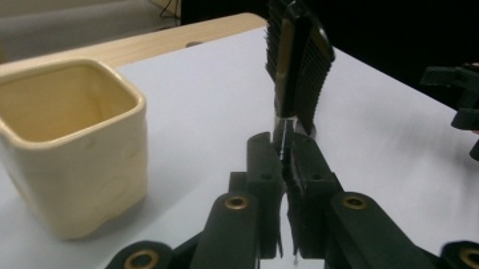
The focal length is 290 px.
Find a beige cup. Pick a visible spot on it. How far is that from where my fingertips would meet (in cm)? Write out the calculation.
Where the fingertips would meet: pixel (276, 157), depth ≈ 11.4 cm
Beige cup: pixel (61, 109), depth ≈ 22.9 cm
Ahead = object depth - fingertip depth = 22.9 - 11.4 = 11.5 cm
Right of the fingertips ≈ -16.1 cm
Down from the fingertips ≈ -3.1 cm
Distance = √(ahead² + right² + down²) = √(11.5² + (-16.1)² + (-3.1)²) = 20.0 cm
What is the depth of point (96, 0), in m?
1.42
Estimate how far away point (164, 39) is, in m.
0.53
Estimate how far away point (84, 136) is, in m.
0.17
